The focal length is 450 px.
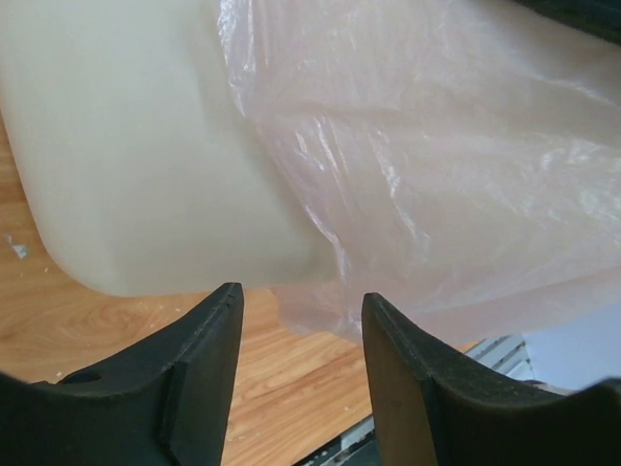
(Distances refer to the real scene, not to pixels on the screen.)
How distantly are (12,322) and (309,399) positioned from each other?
0.857 feet

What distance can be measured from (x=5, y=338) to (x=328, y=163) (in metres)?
0.252

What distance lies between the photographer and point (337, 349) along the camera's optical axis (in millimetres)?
471

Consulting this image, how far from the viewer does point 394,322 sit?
11.3 centimetres

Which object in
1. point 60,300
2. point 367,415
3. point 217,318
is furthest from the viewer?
point 367,415

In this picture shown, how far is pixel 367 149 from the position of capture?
14.1 centimetres

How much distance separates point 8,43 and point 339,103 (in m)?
0.159

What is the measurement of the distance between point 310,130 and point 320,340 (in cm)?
34.3

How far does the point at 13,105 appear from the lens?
206 mm

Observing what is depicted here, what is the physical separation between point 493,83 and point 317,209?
0.066 metres

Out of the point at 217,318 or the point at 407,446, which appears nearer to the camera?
the point at 407,446

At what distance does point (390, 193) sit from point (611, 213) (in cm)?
6.2

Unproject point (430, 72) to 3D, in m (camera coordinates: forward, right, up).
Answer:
(0.127, 0.033, 0.045)

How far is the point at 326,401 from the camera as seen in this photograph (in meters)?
0.443

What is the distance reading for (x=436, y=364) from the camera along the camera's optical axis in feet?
0.283

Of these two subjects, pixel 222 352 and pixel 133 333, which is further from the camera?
pixel 133 333

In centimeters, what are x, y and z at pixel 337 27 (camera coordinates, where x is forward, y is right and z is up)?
(13.4, 0.8, 6.0)

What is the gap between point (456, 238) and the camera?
0.455ft

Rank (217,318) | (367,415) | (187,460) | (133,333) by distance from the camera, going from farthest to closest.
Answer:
(367,415)
(133,333)
(217,318)
(187,460)

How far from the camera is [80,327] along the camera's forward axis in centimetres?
30.8

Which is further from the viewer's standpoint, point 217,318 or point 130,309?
point 130,309

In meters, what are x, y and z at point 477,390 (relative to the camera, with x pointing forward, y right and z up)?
(0.072, 0.027, -0.025)

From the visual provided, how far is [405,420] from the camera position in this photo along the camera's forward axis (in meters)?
0.085
